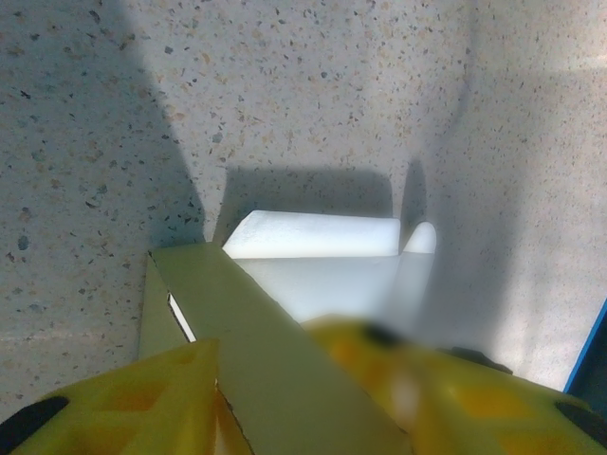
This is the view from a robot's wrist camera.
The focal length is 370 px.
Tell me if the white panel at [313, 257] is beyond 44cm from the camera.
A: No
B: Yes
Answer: A
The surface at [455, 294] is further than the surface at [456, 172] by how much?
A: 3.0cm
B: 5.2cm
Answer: B
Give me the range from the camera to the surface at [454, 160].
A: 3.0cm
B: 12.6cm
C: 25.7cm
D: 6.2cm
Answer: C
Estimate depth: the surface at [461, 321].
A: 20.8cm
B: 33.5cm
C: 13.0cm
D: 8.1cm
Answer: B
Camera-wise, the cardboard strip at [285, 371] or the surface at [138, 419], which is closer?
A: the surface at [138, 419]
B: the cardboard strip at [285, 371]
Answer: A
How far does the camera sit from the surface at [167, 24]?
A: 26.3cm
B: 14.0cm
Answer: B
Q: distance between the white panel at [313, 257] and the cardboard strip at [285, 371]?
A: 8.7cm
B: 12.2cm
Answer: B
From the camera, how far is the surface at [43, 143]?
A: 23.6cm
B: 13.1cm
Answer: B
